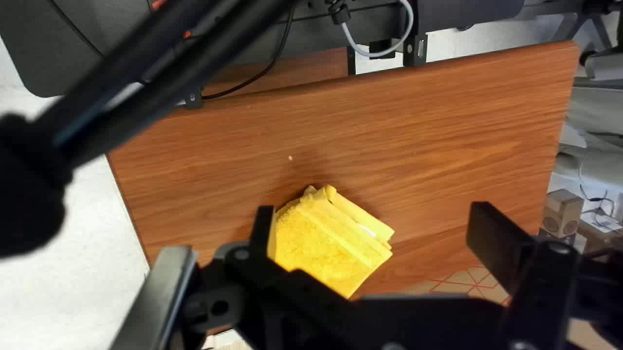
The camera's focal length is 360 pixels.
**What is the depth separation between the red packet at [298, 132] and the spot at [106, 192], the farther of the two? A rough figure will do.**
Can't see any red packet.

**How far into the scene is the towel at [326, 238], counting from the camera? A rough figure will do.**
Approximately 46 cm.

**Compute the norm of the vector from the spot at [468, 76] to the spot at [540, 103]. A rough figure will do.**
Approximately 13 cm.

